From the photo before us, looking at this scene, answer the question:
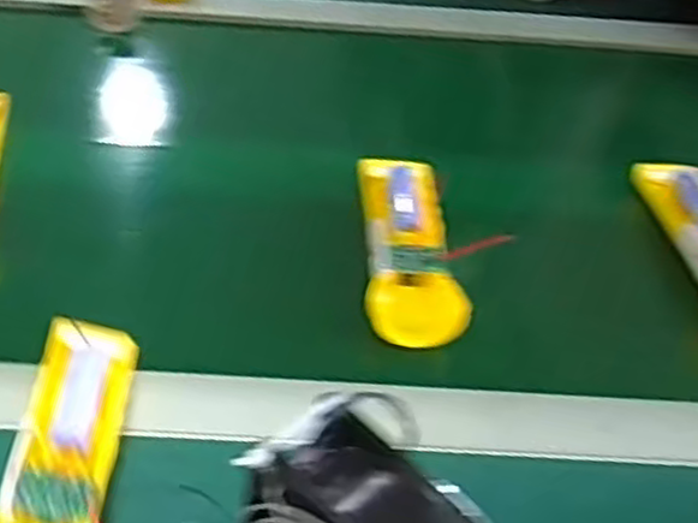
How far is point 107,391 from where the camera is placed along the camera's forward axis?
0.429 m

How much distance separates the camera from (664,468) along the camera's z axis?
0.457 m

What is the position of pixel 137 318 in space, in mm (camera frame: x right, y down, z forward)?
(-262, 70, 1032)

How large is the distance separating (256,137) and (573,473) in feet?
2.193

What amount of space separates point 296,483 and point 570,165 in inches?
28.59

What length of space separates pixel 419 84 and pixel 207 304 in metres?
0.354

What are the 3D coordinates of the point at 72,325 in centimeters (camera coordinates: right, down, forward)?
(-14.8, 3.4, 44.4)

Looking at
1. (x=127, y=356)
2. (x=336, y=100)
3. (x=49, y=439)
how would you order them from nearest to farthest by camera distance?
(x=49, y=439) → (x=127, y=356) → (x=336, y=100)

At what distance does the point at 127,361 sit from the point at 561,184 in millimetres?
649

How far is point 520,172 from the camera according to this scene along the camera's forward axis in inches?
39.58

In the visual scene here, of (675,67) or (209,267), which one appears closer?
(675,67)

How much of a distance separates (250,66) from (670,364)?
59.1 centimetres

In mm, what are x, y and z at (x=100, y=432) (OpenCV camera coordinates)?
(-124, 85, 410)

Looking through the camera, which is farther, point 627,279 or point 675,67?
point 675,67

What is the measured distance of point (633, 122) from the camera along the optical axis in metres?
0.943

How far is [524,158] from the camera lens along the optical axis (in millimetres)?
1001

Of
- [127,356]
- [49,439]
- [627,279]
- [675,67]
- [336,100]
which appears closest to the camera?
[49,439]

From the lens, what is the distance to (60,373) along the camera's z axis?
42.6 cm

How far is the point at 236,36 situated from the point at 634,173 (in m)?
0.499

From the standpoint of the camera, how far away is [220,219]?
104.8 cm

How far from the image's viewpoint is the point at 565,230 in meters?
0.738

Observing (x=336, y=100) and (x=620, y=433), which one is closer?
(x=620, y=433)

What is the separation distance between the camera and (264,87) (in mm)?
1018
